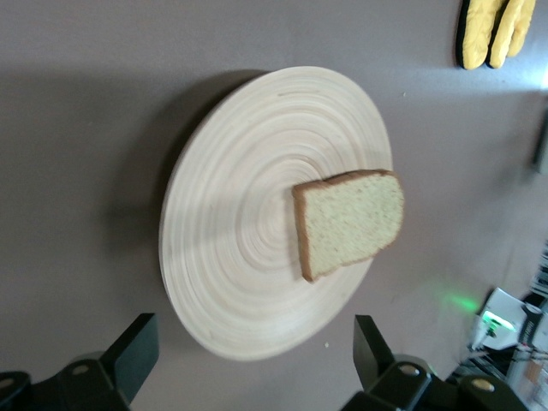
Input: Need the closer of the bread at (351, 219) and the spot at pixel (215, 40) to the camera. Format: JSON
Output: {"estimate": "spot at pixel (215, 40)"}
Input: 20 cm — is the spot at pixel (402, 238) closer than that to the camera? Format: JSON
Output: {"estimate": false}
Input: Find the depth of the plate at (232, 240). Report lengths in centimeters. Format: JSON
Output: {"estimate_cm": 32.9}
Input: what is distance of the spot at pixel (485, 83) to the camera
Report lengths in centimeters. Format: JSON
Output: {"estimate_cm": 62.7}
